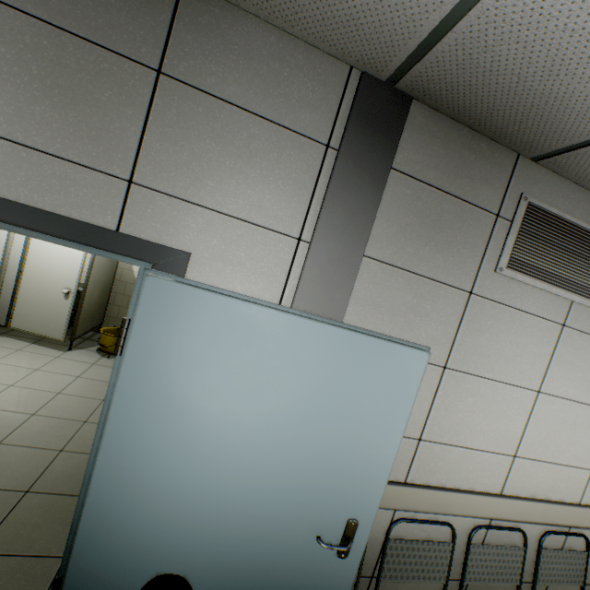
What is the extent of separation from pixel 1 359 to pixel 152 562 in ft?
13.7

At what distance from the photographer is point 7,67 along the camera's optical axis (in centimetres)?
117

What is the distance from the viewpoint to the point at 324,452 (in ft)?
4.96

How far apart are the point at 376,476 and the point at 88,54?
2.37 meters

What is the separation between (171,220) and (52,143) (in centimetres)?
55

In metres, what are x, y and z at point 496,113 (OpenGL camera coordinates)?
(1.00, 0.90, -1.47)

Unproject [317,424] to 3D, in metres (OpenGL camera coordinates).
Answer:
(0.11, -0.65, -1.49)

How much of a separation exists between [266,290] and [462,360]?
4.34 ft

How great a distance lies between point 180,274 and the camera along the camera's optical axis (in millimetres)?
1394

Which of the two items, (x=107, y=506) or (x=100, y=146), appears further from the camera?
(x=107, y=506)

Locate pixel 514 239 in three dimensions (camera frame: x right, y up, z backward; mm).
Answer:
(1347, 342, -1807)

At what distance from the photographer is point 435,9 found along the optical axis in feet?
3.47

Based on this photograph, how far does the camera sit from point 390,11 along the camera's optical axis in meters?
1.11

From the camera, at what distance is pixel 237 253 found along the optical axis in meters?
1.46

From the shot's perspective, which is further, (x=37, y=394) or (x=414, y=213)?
(x=37, y=394)

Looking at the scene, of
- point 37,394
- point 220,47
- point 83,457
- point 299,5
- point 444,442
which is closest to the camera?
point 299,5

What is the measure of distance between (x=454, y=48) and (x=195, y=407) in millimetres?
1894

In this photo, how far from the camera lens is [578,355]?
2086 millimetres

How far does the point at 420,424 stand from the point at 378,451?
0.46 m

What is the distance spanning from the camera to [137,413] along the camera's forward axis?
1.35 metres

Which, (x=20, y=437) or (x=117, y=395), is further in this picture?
(x=20, y=437)

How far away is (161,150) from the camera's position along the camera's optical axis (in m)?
1.33

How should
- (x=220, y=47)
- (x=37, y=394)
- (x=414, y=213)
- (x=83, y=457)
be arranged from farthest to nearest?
(x=37, y=394)
(x=83, y=457)
(x=414, y=213)
(x=220, y=47)
